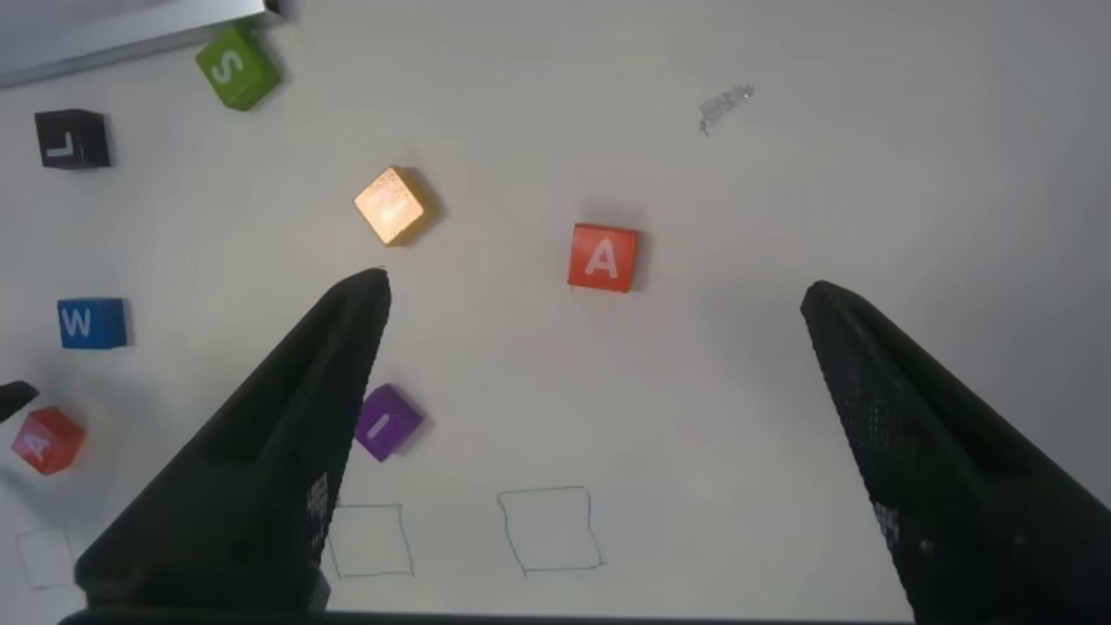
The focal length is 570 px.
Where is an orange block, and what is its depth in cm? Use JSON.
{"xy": [603, 245], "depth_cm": 26.8}
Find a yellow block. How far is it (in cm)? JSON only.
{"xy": [391, 209], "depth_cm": 28.3}
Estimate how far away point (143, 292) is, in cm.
33.3
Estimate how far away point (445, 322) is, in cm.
30.3
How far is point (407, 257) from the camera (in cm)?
30.2
